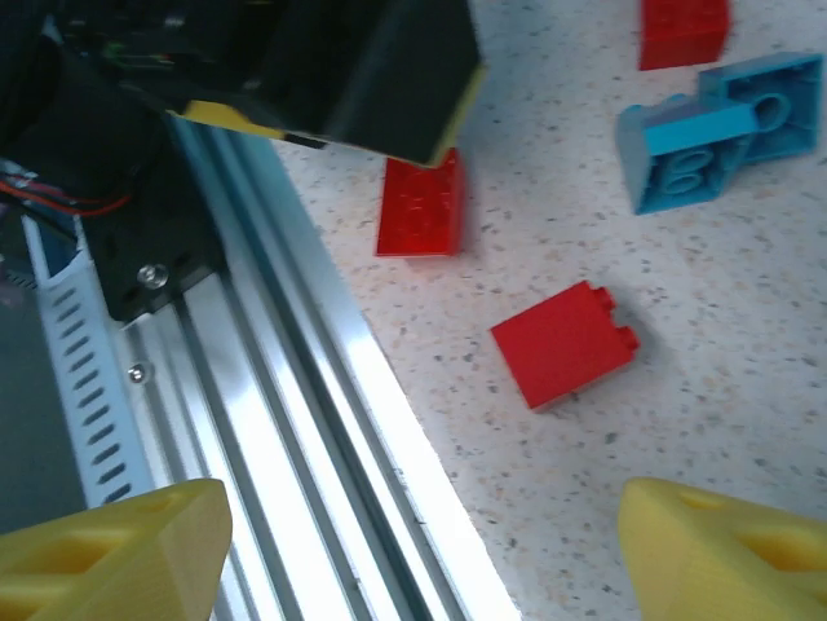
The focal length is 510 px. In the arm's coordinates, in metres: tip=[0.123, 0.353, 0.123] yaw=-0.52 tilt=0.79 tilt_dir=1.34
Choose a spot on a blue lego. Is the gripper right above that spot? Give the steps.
Blue lego: pixel (779, 84)
Going straight down, the gripper lands at: (502, 482)
Error right in the picture ~ 0.109 m
Error up in the picture ~ 0.135 m
Picture right, in the arm's axes = (cos(yaw), sin(yaw)) = (cos(-0.52), sin(-0.52)) = (0.868, -0.497)
Picture up, in the arm's axes = (-sin(yaw), cos(yaw)) = (0.497, 0.868)
Move = error right * picture right + error up * picture up = 0.109 * (0.868, -0.497) + 0.135 * (0.497, 0.868) = (0.162, 0.063) m
New position = tip + move = (0.123, 0.353) + (0.162, 0.063) = (0.285, 0.416) m
Distance to move = sqrt(0.162**2 + 0.063**2) = 0.174 m
Lined up (within 0.02 m)? 0.174 >= 0.02, so no
